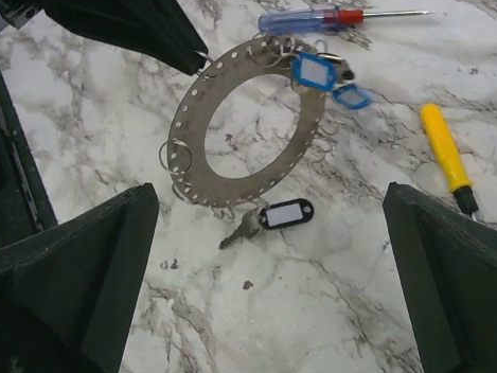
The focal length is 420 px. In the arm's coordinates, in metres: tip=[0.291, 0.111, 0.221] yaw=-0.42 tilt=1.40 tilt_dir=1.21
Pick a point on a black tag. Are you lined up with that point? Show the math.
Black tag: pixel (293, 212)
Spot straight below the gripper: (363, 294)
Offset right in the image ≈ -0.053 m
Offset up in the image ≈ 0.070 m
Image right, in the arm's axes = (cos(yaw), sin(yaw)) = (cos(-0.42), sin(-0.42)) = (0.913, -0.408)
Image up, in the arm's axes = (-sin(yaw), cos(yaw)) = (0.408, 0.913)
Move = offset right × image right + offset up × image up = -0.053 × (0.913, -0.408) + 0.070 × (0.408, 0.913) = (-0.020, 0.086) m
New position = tip + move = (0.291, 0.111) + (-0.020, 0.086) = (0.271, 0.197) m
Length of the move = √((-0.020)² + 0.086²) = 0.088 m
Lined up (within 0.02 m)? 0.088 ≥ 0.02, so no
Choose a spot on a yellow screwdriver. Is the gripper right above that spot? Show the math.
Yellow screwdriver: pixel (436, 127)
Spot straight below the gripper: (363, 294)
Offset right in the image ≈ 0.076 m
Offset up in the image ≈ 0.125 m
Image right, in the arm's axes = (cos(yaw), sin(yaw)) = (cos(-0.42), sin(-0.42)) = (0.913, -0.408)
Image up, in the arm's axes = (-sin(yaw), cos(yaw)) = (0.408, 0.913)
Move = offset right × image right + offset up × image up = 0.076 × (0.913, -0.408) + 0.125 × (0.408, 0.913) = (0.120, 0.083) m
New position = tip + move = (0.291, 0.111) + (0.120, 0.083) = (0.411, 0.194) m
Length of the move = √(0.120² + 0.083²) = 0.146 m
Lined up (within 0.02 m)? 0.146 ≥ 0.02, so no
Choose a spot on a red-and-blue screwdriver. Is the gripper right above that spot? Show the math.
Red-and-blue screwdriver: pixel (314, 20)
Spot straight below the gripper: (363, 294)
Offset right in the image ≈ -0.022 m
Offset up in the image ≈ 0.280 m
Image right, in the arm's axes = (cos(yaw), sin(yaw)) = (cos(-0.42), sin(-0.42)) = (0.913, -0.408)
Image up, in the arm's axes = (-sin(yaw), cos(yaw)) = (0.408, 0.913)
Move = offset right × image right + offset up × image up = -0.022 × (0.913, -0.408) + 0.280 × (0.408, 0.913) = (0.094, 0.265) m
New position = tip + move = (0.291, 0.111) + (0.094, 0.265) = (0.385, 0.376) m
Length of the move = √(0.094² + 0.265²) = 0.281 m
Lined up (within 0.02 m)? 0.281 ≥ 0.02, so no
